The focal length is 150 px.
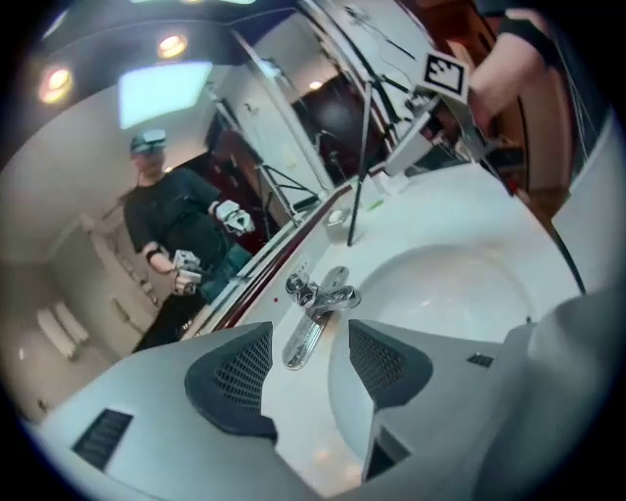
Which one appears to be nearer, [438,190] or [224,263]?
[438,190]

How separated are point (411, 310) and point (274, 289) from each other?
30.2cm

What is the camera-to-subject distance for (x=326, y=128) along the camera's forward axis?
69.4 cm

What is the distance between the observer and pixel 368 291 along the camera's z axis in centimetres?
30.5

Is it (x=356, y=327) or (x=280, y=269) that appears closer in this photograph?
(x=356, y=327)

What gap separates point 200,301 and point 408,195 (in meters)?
1.183

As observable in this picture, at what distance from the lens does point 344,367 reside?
0.648ft

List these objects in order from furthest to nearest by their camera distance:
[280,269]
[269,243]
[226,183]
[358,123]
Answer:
[226,183] → [269,243] → [358,123] → [280,269]

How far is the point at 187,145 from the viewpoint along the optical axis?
3.646 ft

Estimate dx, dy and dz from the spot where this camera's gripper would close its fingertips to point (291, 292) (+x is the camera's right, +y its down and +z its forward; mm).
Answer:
(-42, 29, 160)

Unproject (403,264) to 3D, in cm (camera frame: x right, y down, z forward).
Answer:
(21.8, 3.9, 31.1)

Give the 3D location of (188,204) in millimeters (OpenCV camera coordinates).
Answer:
(-661, -235, 649)

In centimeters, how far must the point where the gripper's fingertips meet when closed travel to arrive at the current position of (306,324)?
22.3

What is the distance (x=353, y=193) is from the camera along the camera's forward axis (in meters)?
0.576

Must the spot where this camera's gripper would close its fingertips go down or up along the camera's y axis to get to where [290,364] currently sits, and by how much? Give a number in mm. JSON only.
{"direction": "down", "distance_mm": 172}

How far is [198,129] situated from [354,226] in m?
1.823

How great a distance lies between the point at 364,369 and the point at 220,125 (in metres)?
1.861

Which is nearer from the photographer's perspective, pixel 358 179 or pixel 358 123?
pixel 358 179

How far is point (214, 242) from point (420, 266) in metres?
0.916

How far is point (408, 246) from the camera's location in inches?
12.99

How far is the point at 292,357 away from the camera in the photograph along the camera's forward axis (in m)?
0.251

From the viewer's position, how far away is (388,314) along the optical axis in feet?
0.857

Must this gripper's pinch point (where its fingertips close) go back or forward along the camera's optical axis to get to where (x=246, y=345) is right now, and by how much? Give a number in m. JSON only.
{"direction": "back", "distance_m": 0.035}

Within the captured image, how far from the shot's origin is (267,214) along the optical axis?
87.9 centimetres

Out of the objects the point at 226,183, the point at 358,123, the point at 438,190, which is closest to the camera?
the point at 438,190

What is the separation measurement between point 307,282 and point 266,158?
3.285ft

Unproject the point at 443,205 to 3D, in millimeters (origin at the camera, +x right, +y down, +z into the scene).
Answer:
(417, -132, 360)
